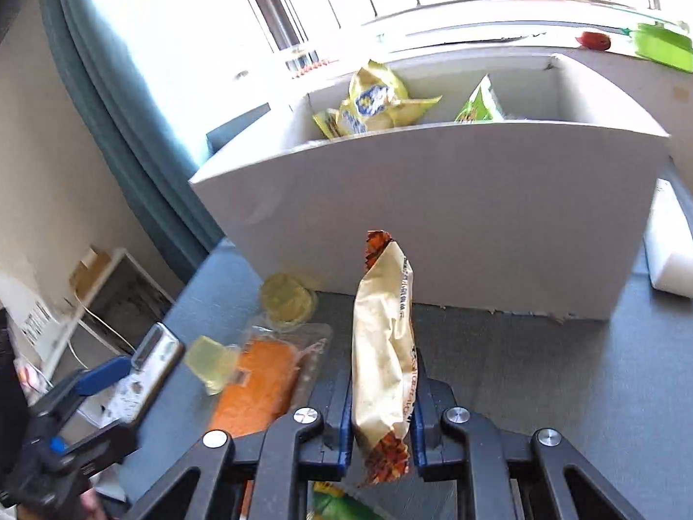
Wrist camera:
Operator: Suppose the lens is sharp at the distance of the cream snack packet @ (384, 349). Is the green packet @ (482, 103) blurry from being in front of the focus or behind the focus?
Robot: behind the focus
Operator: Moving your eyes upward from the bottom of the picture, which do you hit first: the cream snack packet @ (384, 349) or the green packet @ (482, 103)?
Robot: the cream snack packet
